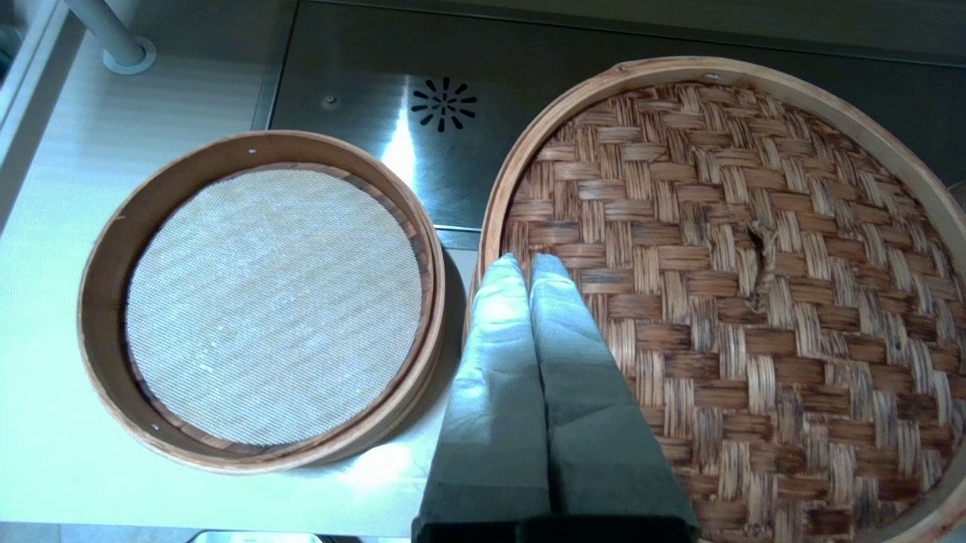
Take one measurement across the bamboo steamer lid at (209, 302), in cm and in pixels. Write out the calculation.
Real size ≈ 26.5 cm
Endpoints: (79, 302), (442, 302)
Size in pixels = 442 − 79 = 363 px
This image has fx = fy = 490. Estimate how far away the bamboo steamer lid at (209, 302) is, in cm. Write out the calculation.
Distance from the camera = focal length × real size ÷ size in pixels = 490 × 26.5 ÷ 363 = 35.8 cm
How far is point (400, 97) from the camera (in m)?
0.56
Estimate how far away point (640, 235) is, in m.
0.24
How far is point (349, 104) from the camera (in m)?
0.55
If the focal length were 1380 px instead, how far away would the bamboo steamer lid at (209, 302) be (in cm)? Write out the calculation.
Distance from the camera = focal length × real size ÷ size in pixels = 1380 × 26.5 ÷ 363 = 100.7 cm
